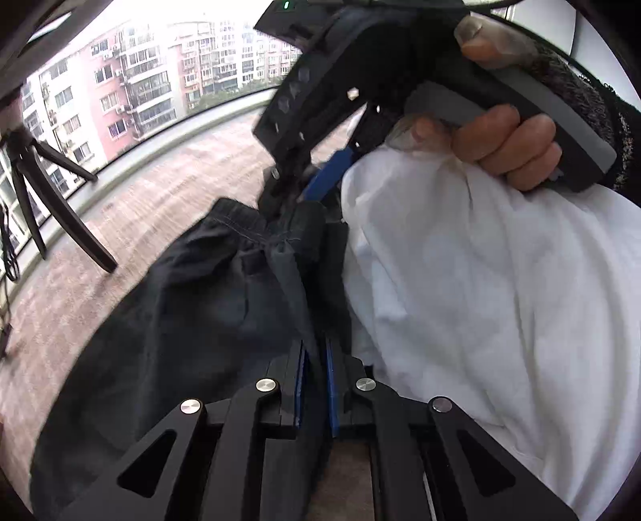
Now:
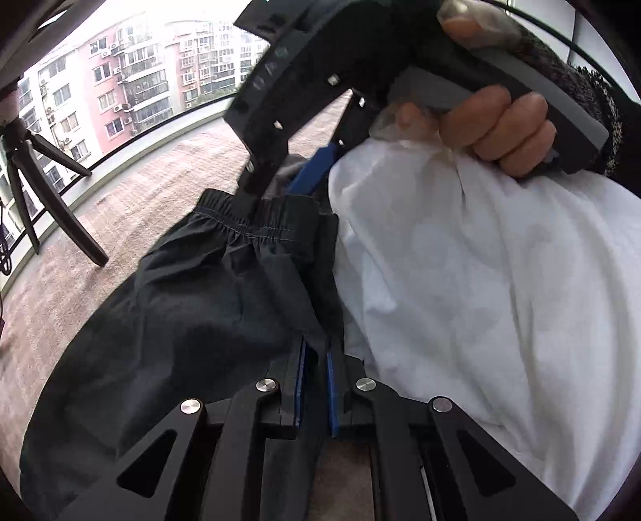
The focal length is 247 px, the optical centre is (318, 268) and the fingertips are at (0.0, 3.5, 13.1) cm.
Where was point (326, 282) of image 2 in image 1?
[333, 288]
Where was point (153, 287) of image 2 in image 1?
[163, 293]
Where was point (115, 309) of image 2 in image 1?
[126, 316]
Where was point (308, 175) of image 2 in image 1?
[322, 182]
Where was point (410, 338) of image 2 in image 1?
[418, 344]
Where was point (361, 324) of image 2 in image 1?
[371, 331]
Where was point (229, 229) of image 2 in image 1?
[242, 235]
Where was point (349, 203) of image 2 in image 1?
[366, 216]
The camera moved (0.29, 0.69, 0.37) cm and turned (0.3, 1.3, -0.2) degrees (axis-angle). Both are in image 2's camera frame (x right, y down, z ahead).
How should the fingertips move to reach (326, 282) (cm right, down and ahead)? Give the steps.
In image 1: (333, 288)
Lens distortion: small
With the camera's turn undone = (333, 288) rotated by (-0.3, -1.3, 0.2) degrees = (327, 289)
Shift in y = 289 - 282 = 7 px, too small to triangulate
Depth ~ 13.3 cm
Right of the camera = (x - centre x) * depth / focal length = (326 - 318) * 13.3 / 247 = 0.4 cm
Down from the camera = (y - centre y) * depth / focal length = (282 - 268) * 13.3 / 247 = 0.8 cm
From the fingertips = (right, down, depth) - fingertips = (0.4, 0.8, 13.3) - (0.0, 3.5, 13.1) = (0.4, -2.7, 0.2) cm
Between the fingers? no
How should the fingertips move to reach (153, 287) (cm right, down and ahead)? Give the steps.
In image 1: (163, 293)
Lens distortion: too large to triangulate
Depth ~ 13.2 cm
Right of the camera ~ -10.5 cm
Down from the camera ~ 1.2 cm
From the fingertips = (right, down, depth) - fingertips = (-10.5, 1.2, 13.2) - (0.0, 3.5, 13.1) = (-10.5, -2.3, 0.1) cm
Between the fingers? no
